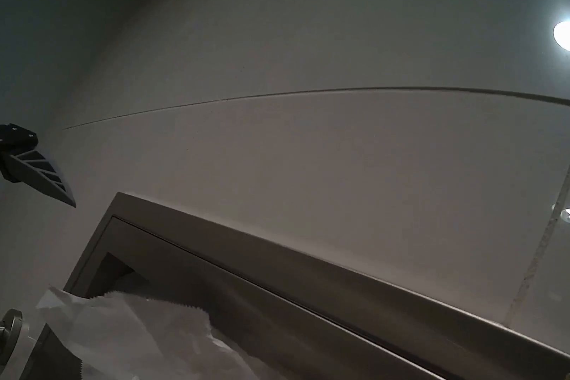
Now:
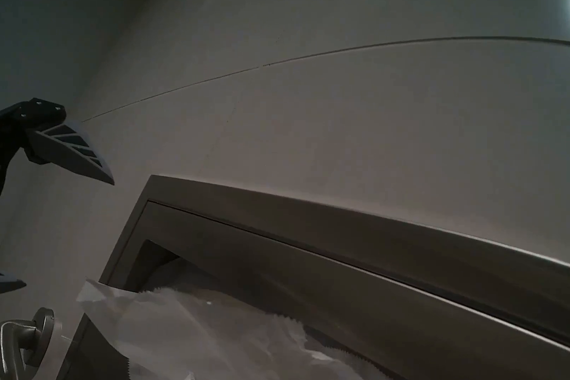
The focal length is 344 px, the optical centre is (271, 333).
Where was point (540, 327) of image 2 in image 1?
[400, 347]
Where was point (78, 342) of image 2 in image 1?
[42, 344]
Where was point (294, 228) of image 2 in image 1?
[228, 254]
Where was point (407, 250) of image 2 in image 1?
[311, 279]
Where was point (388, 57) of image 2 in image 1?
[323, 102]
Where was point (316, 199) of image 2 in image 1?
[250, 229]
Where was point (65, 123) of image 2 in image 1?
[36, 149]
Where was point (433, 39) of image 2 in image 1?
[362, 87]
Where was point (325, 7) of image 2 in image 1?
[281, 45]
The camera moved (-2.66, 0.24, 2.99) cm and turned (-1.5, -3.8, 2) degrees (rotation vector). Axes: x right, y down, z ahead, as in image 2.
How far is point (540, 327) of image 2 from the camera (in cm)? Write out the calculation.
Same point in image 1: (400, 347)
Lens distortion: too large to triangulate
Estimated depth ≈ 10.3 cm
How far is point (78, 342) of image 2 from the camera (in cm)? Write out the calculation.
Same point in image 1: (42, 344)
Lens distortion: too large to triangulate
Estimated depth ≈ 33.6 cm
